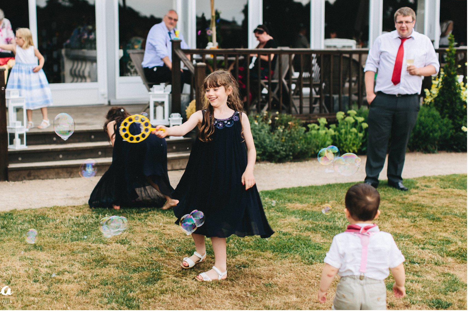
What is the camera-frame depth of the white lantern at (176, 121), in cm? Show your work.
Edges: (175, 112), (176, 138)
Physical size across the view ≈ 37.3 cm
Apparent size = √((176 - 175)² + (138 - 112)²) = 26 px
Focal length ≈ 550 px
Depth = focal length × physical size / apparent size = 550 × 37.3 / 26 = 789.0 cm
